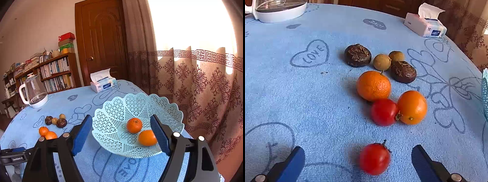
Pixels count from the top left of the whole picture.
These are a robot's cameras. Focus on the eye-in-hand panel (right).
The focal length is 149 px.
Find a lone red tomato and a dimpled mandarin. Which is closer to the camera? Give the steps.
Lone red tomato: at (375, 159), depth ≈ 11.1 cm
Dimpled mandarin: at (374, 85), depth ≈ 15.8 cm
Compare the depths: 11.1 < 15.8
Answer: lone red tomato
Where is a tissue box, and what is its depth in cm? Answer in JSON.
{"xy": [426, 25], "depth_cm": 35.3}
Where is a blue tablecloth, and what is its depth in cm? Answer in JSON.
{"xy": [267, 96], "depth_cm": 15.1}
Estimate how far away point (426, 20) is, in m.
0.36
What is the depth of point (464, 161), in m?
0.15
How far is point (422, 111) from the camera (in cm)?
15.2
